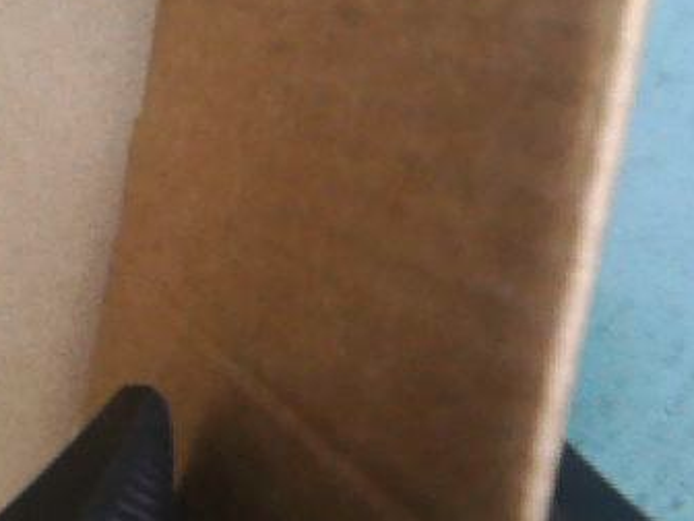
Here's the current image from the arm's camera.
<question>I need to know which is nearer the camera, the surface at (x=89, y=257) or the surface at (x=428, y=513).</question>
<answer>surface at (x=428, y=513)</answer>
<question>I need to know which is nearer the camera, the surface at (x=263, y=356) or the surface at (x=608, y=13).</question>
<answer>surface at (x=608, y=13)</answer>
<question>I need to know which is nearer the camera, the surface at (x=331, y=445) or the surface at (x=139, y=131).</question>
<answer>surface at (x=331, y=445)</answer>
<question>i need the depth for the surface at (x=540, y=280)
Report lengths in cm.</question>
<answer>7.8</answer>
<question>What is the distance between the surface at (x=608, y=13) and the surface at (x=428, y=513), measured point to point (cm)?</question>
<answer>4.3</answer>
